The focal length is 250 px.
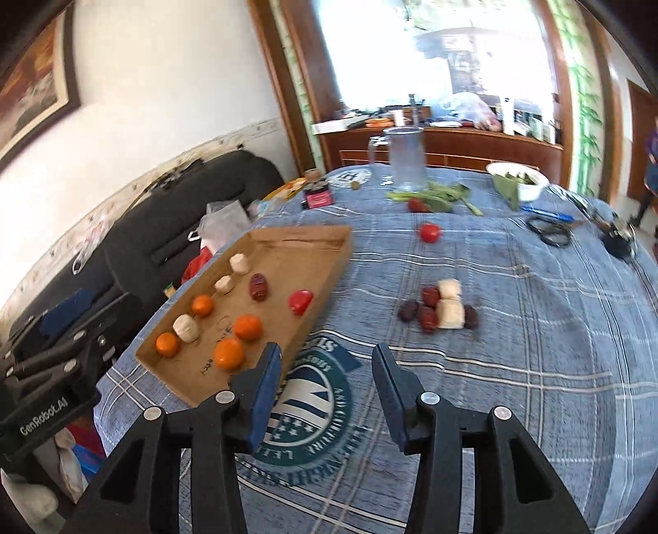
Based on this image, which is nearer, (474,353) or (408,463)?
(408,463)

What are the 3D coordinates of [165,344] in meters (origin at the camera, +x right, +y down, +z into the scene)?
(-0.206, 0.078, 0.273)

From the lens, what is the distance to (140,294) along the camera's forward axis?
0.866 metres

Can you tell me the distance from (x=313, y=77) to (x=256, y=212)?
813 millimetres

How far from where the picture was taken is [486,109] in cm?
63.7

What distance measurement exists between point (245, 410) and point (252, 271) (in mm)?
338

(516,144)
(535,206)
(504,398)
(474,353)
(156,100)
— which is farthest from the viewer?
(156,100)

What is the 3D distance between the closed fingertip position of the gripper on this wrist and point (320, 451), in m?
0.105

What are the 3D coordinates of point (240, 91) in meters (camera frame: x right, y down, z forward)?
(-0.537, -1.225, 1.195)

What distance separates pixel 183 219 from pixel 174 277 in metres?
0.276

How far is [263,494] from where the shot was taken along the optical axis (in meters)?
0.143

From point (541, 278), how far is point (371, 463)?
289 millimetres

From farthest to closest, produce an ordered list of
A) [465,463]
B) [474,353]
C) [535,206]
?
1. [535,206]
2. [474,353]
3. [465,463]

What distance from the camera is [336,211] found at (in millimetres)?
483

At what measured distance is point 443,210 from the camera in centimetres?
39.7

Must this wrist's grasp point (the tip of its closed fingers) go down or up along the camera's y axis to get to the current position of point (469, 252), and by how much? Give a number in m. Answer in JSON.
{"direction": "up", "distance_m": 0.081}

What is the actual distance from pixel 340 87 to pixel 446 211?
1250 millimetres

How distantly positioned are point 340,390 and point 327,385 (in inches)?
0.52

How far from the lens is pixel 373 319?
0.883 feet

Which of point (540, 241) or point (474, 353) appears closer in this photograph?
point (474, 353)

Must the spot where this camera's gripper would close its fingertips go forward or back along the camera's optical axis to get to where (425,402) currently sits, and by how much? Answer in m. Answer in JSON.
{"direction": "back", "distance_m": 0.059}

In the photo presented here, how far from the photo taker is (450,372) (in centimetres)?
19.6

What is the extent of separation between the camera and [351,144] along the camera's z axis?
1.102 metres

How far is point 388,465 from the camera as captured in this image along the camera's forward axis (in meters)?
0.147

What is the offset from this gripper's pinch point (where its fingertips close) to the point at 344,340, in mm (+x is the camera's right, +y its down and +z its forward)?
(18, 21, 121)

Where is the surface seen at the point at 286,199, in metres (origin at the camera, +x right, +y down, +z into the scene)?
(-0.179, -0.391, 1.112)

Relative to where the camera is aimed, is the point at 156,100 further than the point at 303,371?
Yes
